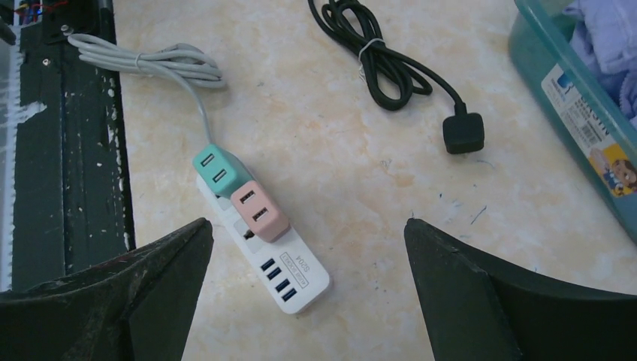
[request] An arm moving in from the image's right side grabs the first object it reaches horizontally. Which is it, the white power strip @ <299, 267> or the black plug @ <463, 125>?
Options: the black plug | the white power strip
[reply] the black plug
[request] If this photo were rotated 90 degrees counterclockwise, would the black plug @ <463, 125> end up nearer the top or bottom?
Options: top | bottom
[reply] top
